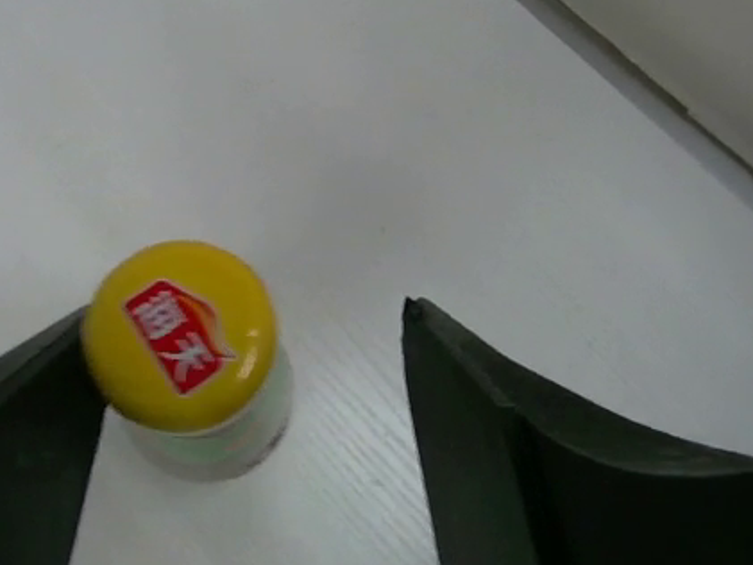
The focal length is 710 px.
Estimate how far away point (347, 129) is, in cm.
34.0
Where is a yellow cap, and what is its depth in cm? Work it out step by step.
Location: (177, 333)
Edges: (97, 295), (264, 378)
Size in pixels = √((264 - 97)² + (378 - 295)²) = 186 px
Real size ≈ 3.1 cm
Distance = focal length · real size / size in pixels = 710 · 3.1 / 186 = 11.8 cm
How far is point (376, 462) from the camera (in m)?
0.291
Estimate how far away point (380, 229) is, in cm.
32.4
